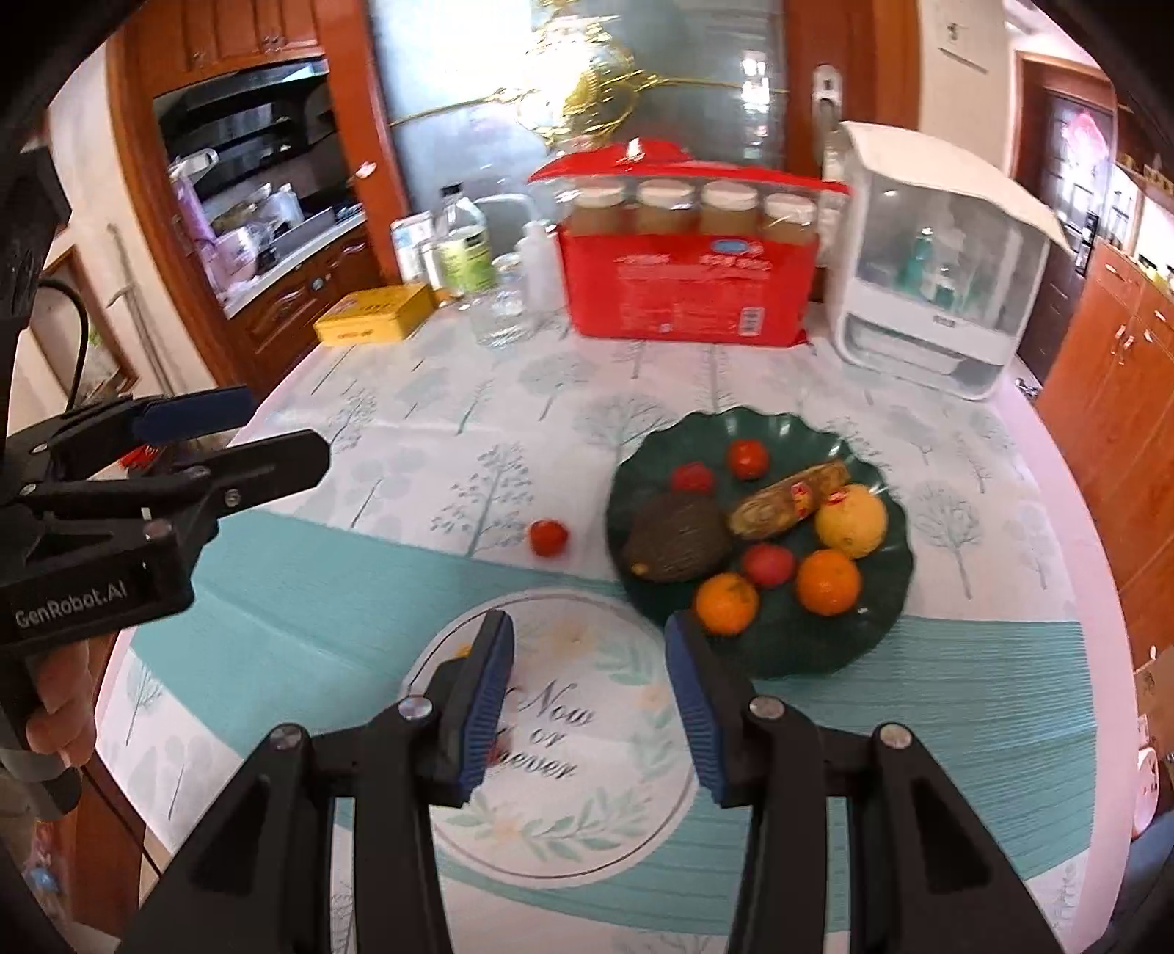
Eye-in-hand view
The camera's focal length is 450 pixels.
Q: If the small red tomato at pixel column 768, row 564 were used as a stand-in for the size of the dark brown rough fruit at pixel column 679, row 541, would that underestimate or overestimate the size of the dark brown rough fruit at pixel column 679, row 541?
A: underestimate
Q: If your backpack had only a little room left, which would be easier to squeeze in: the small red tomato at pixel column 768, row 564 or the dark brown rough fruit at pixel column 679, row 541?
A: the small red tomato
